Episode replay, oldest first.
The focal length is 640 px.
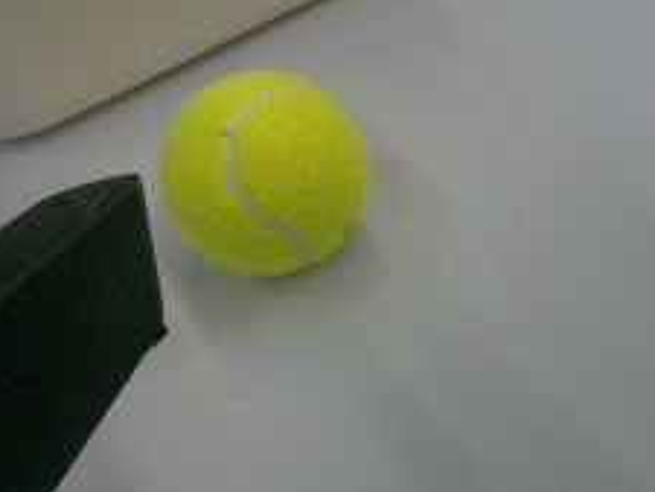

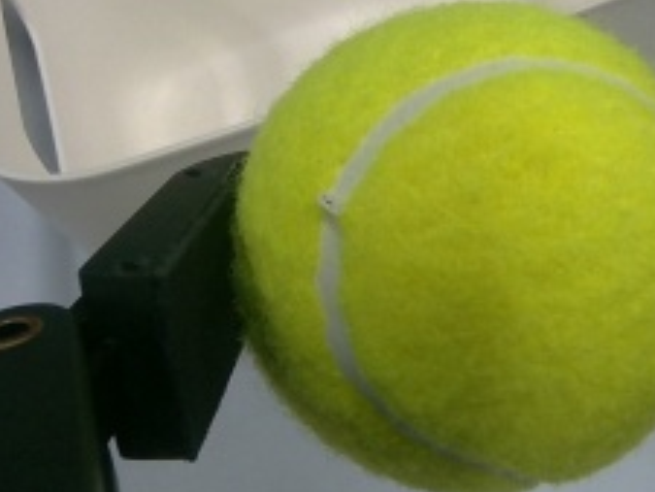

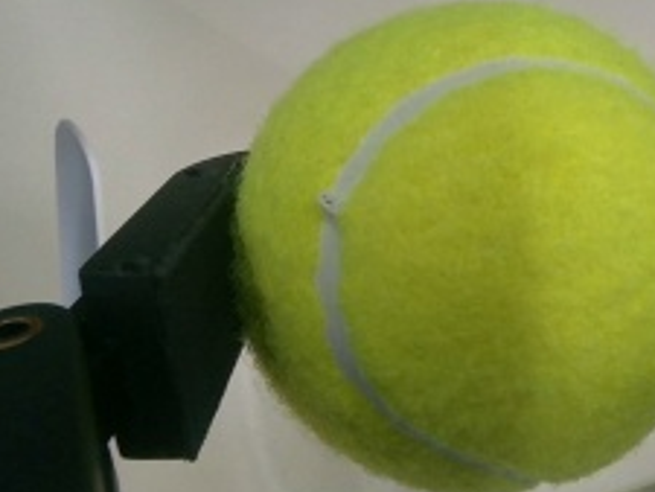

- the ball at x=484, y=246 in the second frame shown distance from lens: 67 mm
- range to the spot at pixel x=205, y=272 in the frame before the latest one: 83 mm
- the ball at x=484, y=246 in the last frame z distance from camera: 68 mm
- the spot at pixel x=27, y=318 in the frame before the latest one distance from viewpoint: 77 mm
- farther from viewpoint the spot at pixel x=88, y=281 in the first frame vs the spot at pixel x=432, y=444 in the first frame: the spot at pixel x=432, y=444 in the first frame
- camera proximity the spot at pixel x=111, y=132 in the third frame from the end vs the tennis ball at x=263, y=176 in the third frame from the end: the tennis ball at x=263, y=176 in the third frame from the end
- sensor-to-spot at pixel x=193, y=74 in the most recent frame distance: 235 mm
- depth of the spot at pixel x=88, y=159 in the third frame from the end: 277 mm
